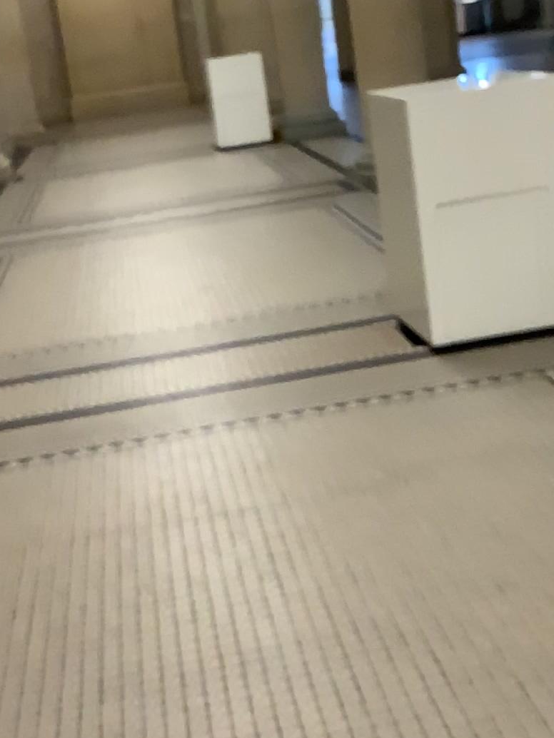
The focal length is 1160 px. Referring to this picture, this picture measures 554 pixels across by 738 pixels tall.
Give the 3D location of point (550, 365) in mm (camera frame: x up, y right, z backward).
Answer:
(17, 987, -4215)

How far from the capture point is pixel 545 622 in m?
2.58

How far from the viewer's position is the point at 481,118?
169 inches

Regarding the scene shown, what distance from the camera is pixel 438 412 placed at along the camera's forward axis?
3.91 metres

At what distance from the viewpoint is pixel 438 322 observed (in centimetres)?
449

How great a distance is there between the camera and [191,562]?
3067 mm

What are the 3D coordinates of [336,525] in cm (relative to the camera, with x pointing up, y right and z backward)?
(-42, 16, -317)

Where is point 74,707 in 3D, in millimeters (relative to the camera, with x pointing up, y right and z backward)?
(-711, -428, -2502)

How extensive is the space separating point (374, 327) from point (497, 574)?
2154 mm

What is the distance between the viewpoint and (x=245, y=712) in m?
2.41

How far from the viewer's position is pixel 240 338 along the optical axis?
16.2 feet

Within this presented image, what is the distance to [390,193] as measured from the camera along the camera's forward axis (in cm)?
453

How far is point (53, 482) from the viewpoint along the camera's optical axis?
3.74 m
